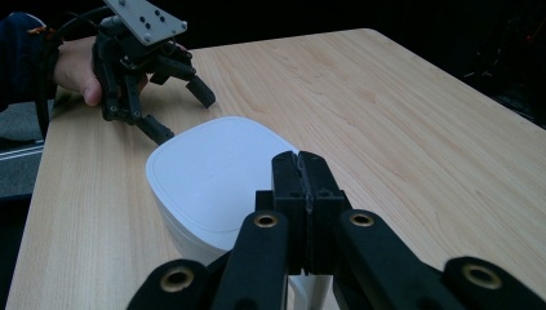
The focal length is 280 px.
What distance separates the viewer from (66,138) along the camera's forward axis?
32.5 centimetres

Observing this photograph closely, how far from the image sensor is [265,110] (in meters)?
0.381

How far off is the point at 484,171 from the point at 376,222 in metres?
0.328

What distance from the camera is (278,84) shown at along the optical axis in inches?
16.98

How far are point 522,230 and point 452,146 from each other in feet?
0.381

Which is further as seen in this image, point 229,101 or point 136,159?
point 229,101

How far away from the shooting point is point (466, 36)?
4.250 ft

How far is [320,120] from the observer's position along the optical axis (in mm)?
370

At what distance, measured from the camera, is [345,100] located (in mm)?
408

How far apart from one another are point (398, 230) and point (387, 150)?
0.361 feet

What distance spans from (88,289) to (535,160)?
1.558ft

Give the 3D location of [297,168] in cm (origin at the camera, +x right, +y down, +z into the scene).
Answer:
(0.9, 0.5, 9.9)

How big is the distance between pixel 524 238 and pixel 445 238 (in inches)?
2.91

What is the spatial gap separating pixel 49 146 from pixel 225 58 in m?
0.287

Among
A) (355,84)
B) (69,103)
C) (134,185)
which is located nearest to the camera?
(134,185)

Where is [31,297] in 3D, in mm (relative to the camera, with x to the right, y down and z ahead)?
(-176, 104, 203)

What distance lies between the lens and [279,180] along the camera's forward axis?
89mm

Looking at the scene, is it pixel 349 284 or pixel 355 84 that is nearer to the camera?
pixel 349 284

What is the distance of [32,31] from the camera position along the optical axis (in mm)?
314

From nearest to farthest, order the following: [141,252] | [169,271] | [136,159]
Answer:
1. [169,271]
2. [141,252]
3. [136,159]

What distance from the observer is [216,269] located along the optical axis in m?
0.063

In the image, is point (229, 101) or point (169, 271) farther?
point (229, 101)

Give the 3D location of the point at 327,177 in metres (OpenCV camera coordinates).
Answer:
(0.017, 0.007, 0.089)
